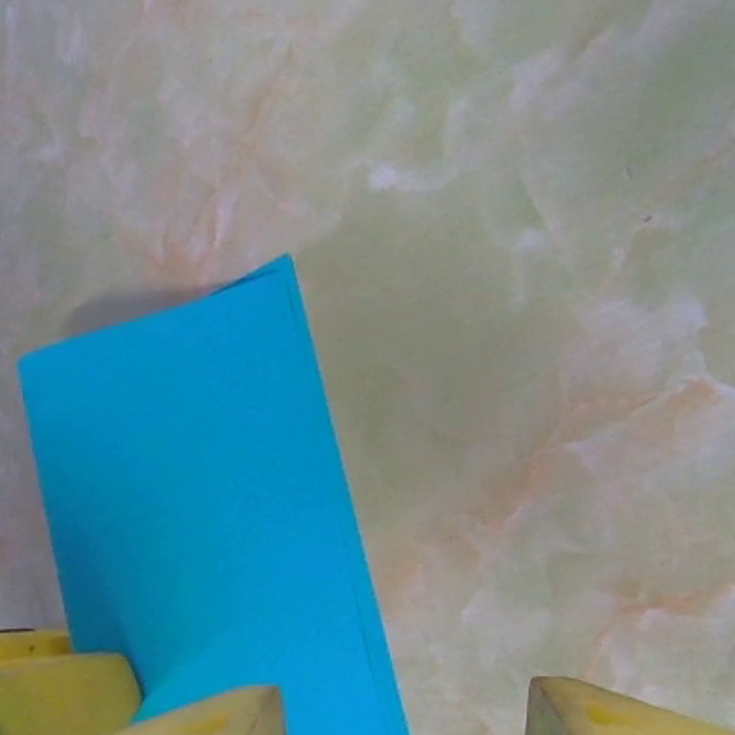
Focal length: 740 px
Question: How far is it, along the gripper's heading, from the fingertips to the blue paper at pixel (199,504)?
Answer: 88 millimeters

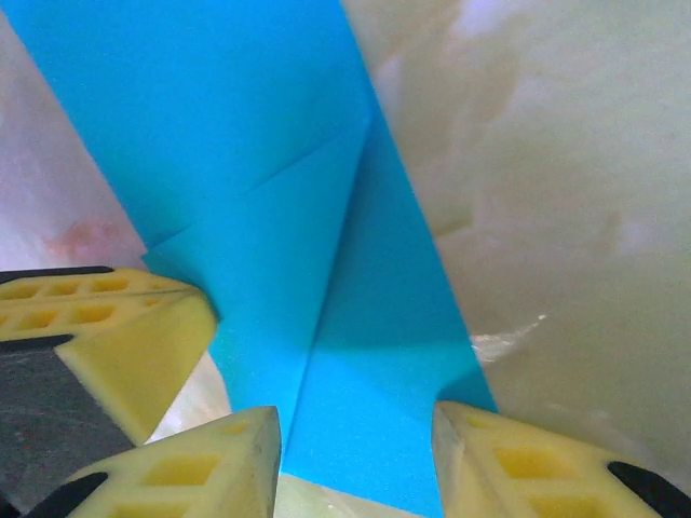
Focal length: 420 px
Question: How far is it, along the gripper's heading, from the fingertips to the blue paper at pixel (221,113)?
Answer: 27 millimeters

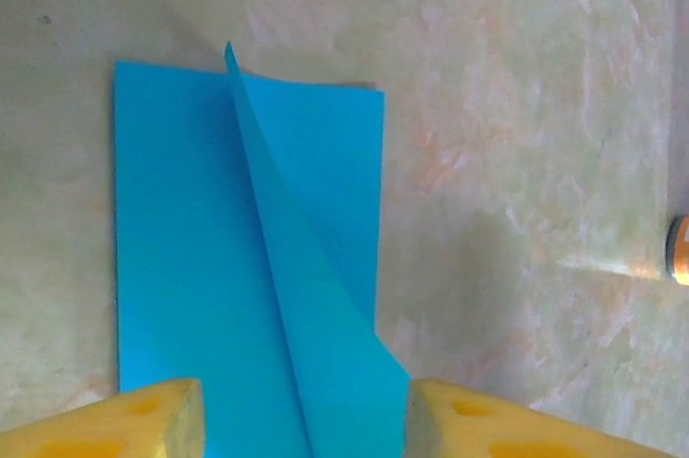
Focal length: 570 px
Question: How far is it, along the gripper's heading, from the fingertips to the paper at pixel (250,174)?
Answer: 83 millimeters

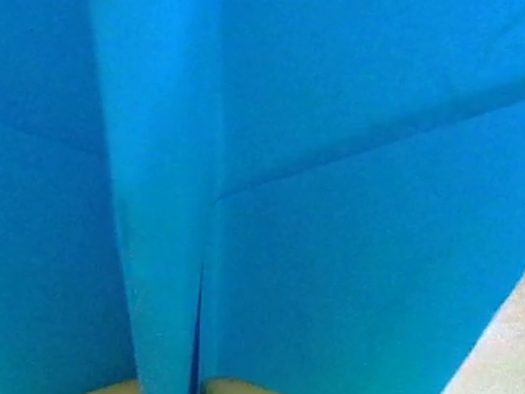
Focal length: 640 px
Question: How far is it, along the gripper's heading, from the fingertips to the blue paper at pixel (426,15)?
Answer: 6 millimeters

